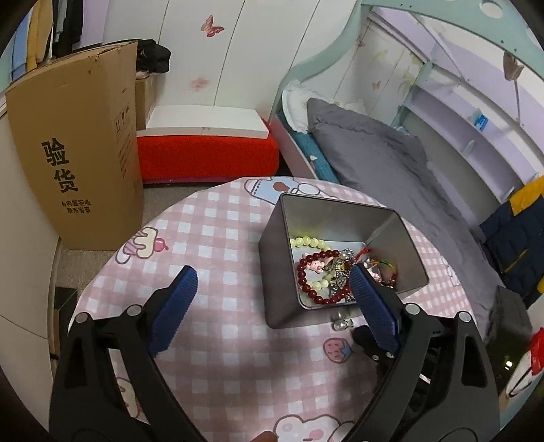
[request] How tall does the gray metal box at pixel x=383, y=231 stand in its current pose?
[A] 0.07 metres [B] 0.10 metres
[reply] [A] 0.07 metres
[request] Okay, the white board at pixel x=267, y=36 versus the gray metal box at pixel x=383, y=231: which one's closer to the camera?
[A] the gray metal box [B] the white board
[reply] [A] the gray metal box
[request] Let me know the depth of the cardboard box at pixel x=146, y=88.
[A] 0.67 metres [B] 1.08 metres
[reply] [A] 0.67 metres
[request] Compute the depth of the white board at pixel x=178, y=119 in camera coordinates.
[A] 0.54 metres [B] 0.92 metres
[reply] [B] 0.92 metres
